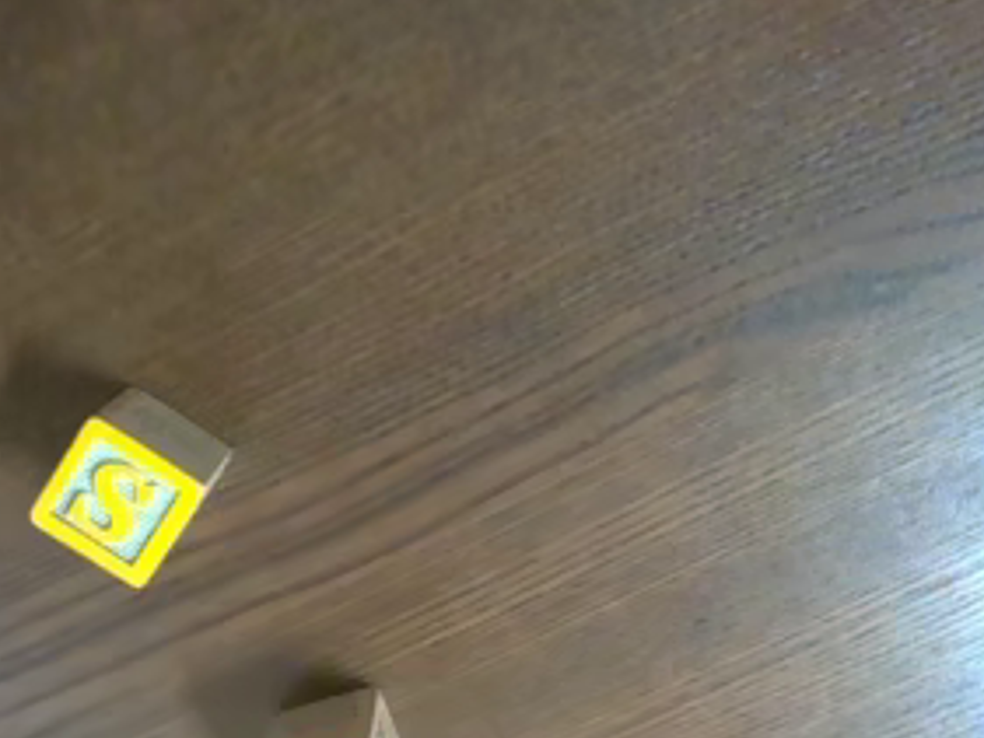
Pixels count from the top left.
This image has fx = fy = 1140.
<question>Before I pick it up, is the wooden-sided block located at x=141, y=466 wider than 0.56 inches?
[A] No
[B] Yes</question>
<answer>B</answer>
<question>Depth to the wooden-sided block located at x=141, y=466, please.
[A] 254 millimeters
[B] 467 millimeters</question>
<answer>A</answer>
